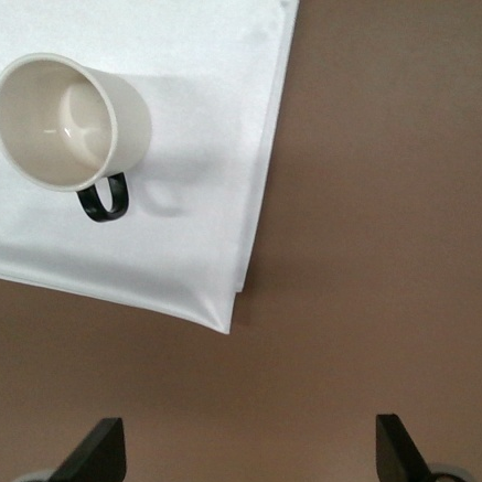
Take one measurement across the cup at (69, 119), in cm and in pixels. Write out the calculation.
Actual size ≈ 9.8 cm
Edge pixels: (46, 188), (88, 68)
Apparent size = √((88 − 46)² + (188 − 68)²) = 127 px
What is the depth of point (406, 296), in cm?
41.5
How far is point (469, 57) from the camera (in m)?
0.35
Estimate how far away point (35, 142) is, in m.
0.36
